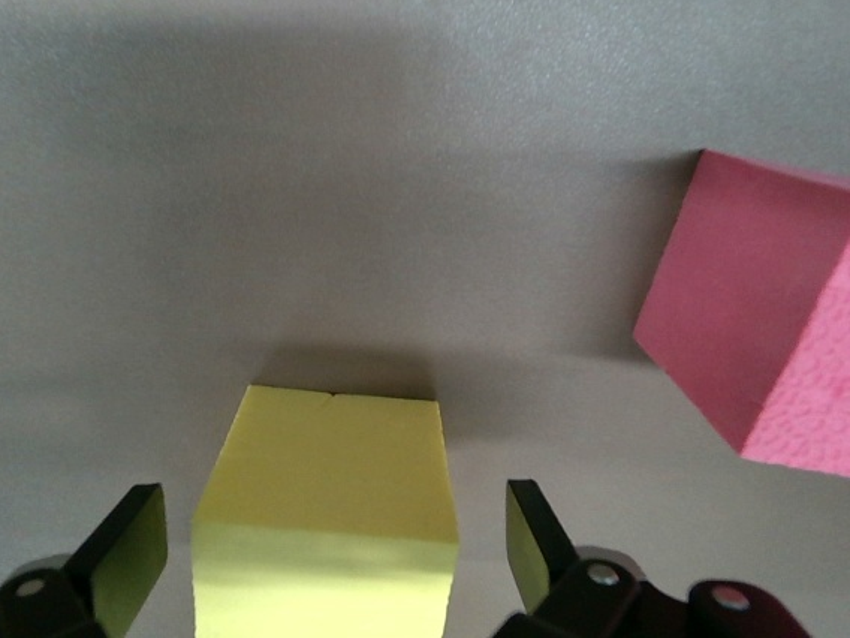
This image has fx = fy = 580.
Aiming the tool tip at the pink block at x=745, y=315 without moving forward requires 0.095 m right and 0.055 m up.
